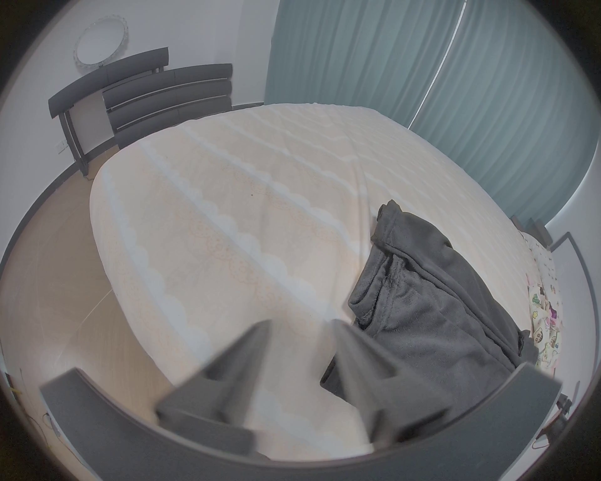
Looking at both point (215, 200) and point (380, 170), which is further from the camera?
point (380, 170)

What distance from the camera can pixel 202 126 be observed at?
0.236 m

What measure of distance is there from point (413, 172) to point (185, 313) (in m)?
0.464

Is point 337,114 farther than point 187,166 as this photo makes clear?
Yes

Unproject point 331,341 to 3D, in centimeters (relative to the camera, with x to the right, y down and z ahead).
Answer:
(2.3, 7.2, 10.4)

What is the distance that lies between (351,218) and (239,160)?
16.3 cm

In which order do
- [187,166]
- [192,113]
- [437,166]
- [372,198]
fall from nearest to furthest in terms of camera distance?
[187,166] → [372,198] → [437,166] → [192,113]

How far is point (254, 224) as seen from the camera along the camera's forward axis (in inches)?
5.70

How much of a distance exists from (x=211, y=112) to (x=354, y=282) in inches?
77.81

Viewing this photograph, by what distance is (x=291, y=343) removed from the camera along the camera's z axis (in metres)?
0.098

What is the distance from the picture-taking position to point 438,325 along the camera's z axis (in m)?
0.113

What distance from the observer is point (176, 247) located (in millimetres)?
115

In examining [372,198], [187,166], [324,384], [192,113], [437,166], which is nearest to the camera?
[324,384]

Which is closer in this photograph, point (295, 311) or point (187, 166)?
point (295, 311)

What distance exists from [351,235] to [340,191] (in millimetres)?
69

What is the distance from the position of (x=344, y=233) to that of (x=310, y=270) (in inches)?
2.25

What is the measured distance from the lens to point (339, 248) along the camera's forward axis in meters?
0.150

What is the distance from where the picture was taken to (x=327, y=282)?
0.128m

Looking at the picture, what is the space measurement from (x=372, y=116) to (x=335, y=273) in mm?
947

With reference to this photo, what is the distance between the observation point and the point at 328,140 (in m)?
0.307

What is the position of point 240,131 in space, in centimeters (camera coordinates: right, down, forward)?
(-10.7, -19.6, 25.0)

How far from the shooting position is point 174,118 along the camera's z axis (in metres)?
0.986

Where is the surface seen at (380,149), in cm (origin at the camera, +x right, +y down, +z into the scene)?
(19.9, -22.3, 34.3)
